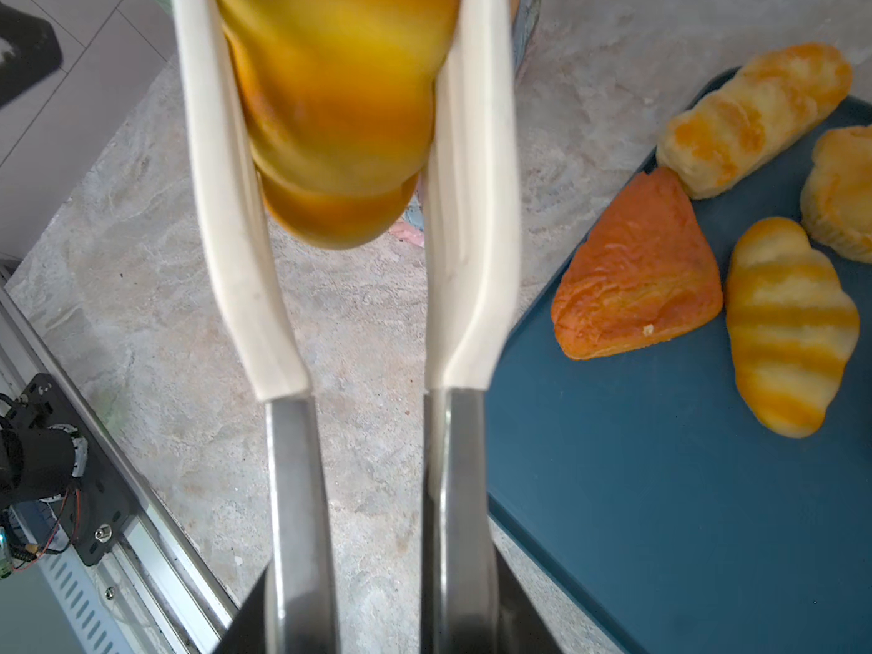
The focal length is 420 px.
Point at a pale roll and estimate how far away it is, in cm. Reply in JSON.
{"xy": [753, 119], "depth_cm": 28.3}
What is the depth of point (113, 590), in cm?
38.7
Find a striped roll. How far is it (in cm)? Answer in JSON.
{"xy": [338, 68], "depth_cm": 6.8}
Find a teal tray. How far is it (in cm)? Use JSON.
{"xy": [708, 522], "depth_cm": 27.7}
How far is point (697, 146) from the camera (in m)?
0.29
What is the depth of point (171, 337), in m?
0.44
